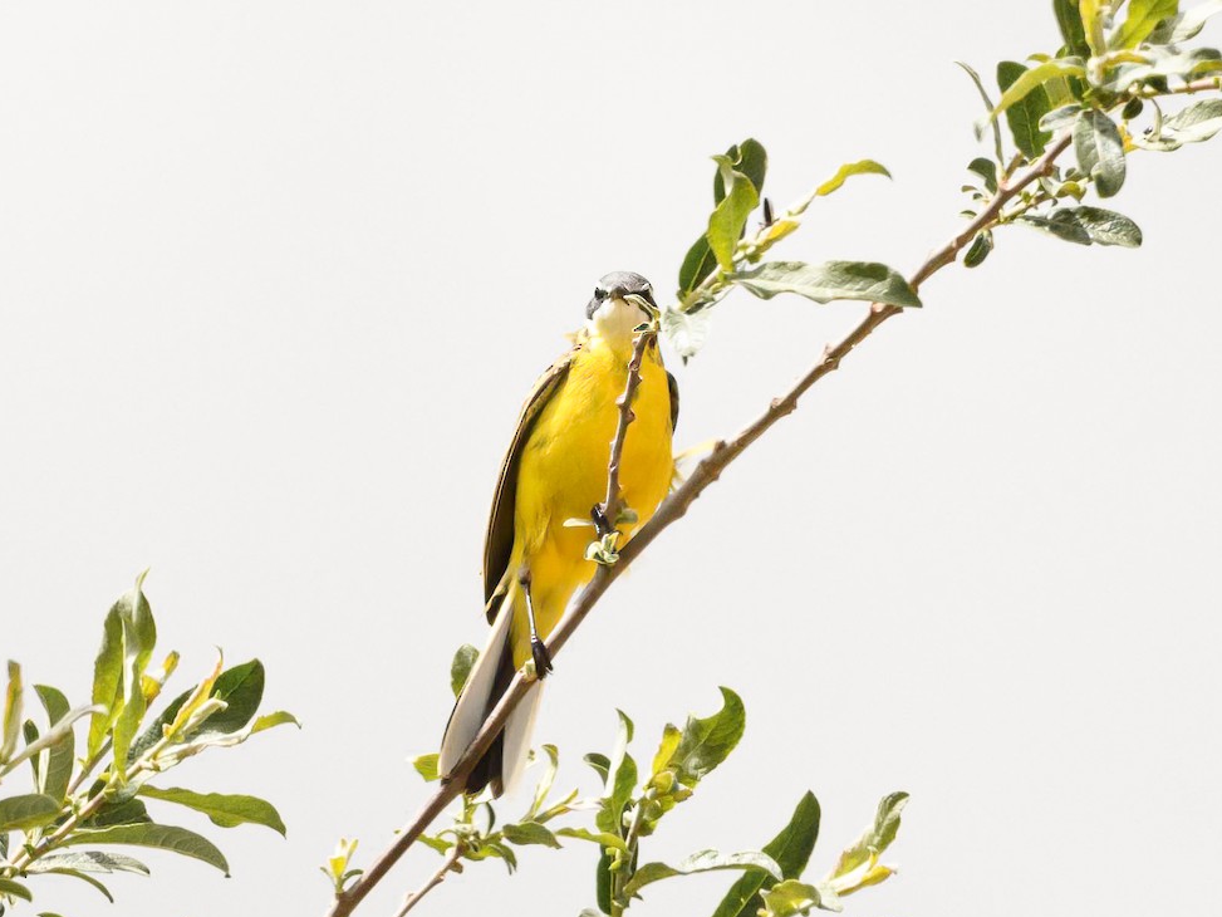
What's the range from the camera to the bird at 560,511? No need to be exact. Say it as you would aloud.
sixty-three centimetres
Estimate the physical length of the bird at 560,511 from the picture. No need to be exact. Say it as you would aloud.
fifteen centimetres
